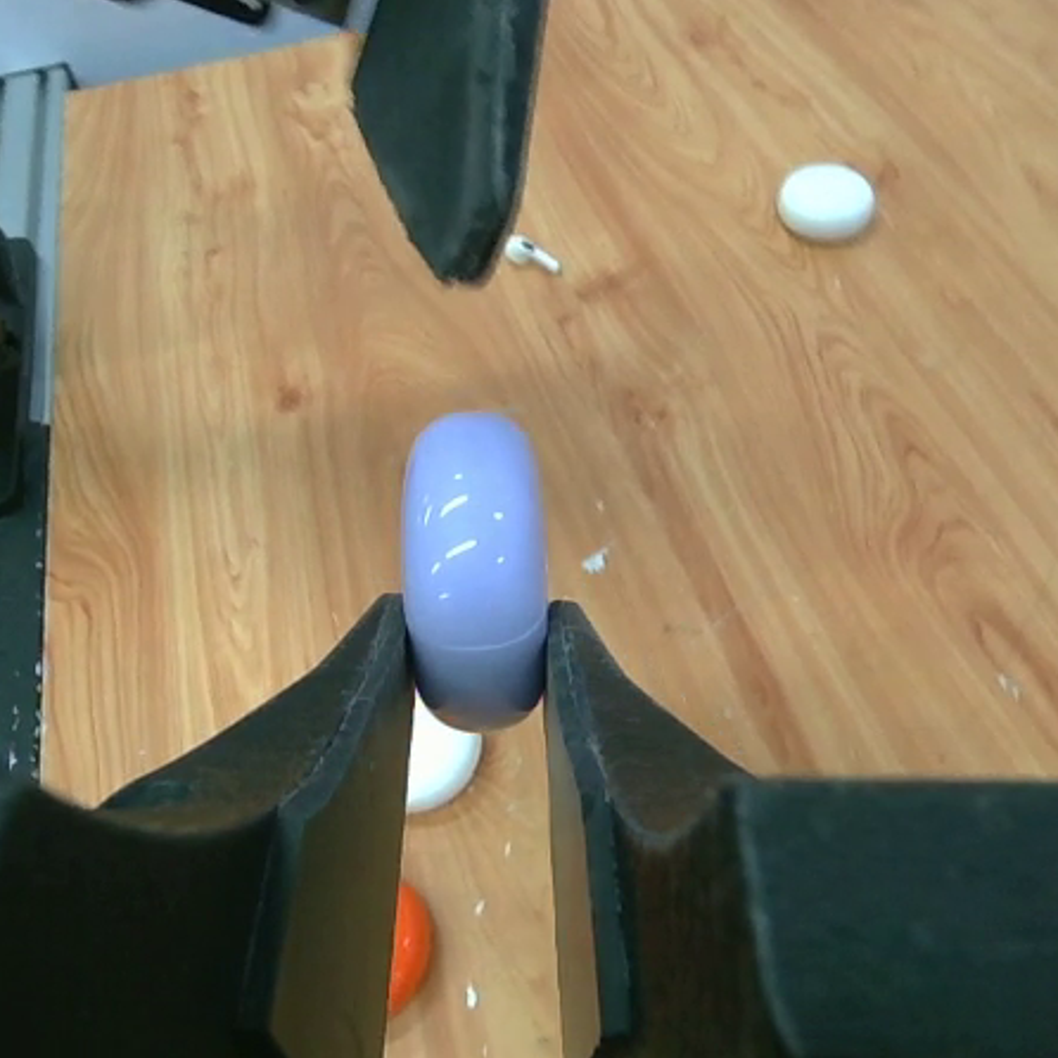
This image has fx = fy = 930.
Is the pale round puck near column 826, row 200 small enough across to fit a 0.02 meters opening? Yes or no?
no

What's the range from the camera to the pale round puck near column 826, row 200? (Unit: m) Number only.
0.478

